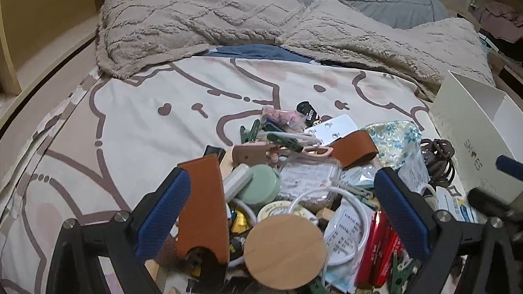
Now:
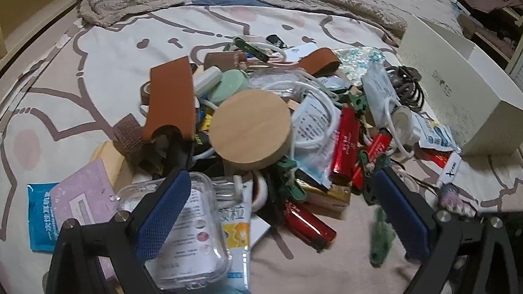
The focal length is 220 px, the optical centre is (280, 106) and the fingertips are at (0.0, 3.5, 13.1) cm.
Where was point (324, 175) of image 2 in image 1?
[350, 282]
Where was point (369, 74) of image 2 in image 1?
[405, 164]
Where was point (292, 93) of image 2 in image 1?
[327, 201]
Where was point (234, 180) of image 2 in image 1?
out of view
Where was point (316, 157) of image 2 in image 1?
[346, 268]
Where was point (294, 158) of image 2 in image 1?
[325, 273]
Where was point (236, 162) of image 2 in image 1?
[272, 287]
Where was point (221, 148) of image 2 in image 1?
[256, 272]
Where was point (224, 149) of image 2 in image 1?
[259, 274]
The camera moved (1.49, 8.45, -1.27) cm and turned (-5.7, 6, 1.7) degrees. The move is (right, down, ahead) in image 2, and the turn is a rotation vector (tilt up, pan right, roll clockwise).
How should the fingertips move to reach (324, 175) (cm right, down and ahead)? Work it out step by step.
Match in image 1: (350, 282)
Lens distortion: too large to triangulate
Estimated depth ≈ 17.9 cm
Right of the camera ≈ 3.7 cm
Down from the camera ≈ 5.9 cm
Offset = (right, down, depth) - fingertips = (3.7, 5.9, 17.9) - (0.0, 3.5, 13.1) = (3.7, 2.4, 4.8) cm
Between the fingers? no
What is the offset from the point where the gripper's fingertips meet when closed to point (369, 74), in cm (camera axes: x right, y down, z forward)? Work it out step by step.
Match in image 1: (405, 164)
Lens distortion: too large to triangulate
Estimated depth ≈ 24.7 cm
Right of the camera ≈ 10.6 cm
Down from the camera ≈ -3.8 cm
Offset = (right, down, depth) - fingertips = (10.6, -3.8, 24.7) - (0.0, 3.5, 13.1) = (10.6, -7.3, 11.6) cm
Between the fingers? no
